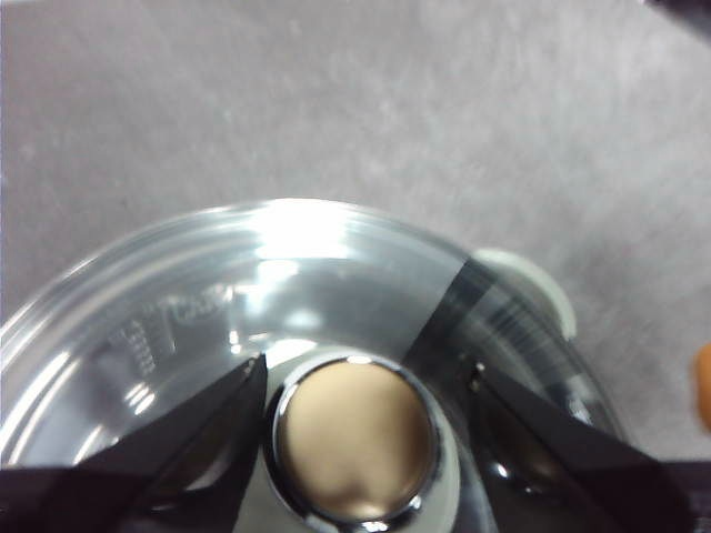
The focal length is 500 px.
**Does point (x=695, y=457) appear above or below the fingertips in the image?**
below

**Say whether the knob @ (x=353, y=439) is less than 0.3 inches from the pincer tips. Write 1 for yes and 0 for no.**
0

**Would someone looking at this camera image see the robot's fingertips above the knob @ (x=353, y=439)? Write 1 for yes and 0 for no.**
1

